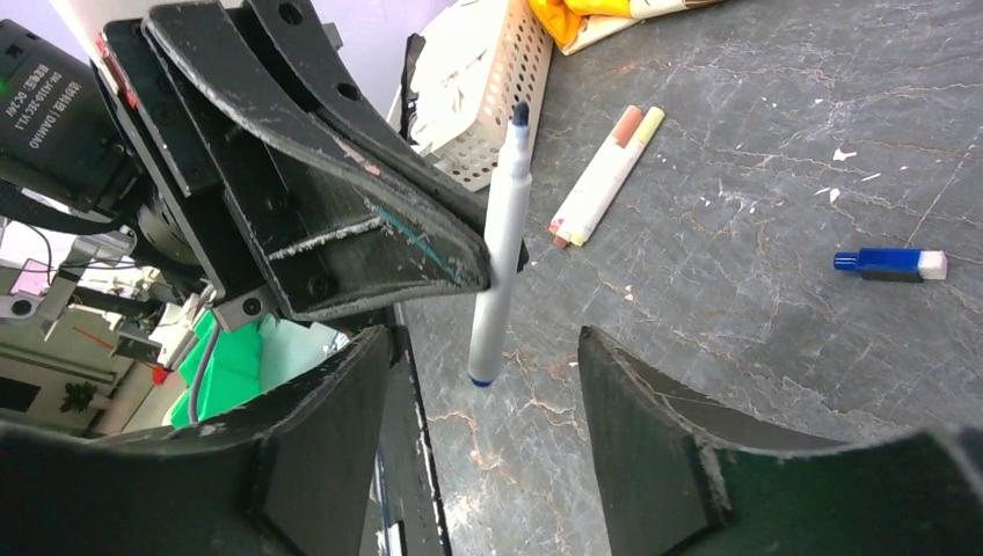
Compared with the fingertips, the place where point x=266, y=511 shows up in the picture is lower.
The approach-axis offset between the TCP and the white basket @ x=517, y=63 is 412 mm.
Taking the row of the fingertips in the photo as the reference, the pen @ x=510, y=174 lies above it.
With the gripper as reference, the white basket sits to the right.
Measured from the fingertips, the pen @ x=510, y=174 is 58 mm away.
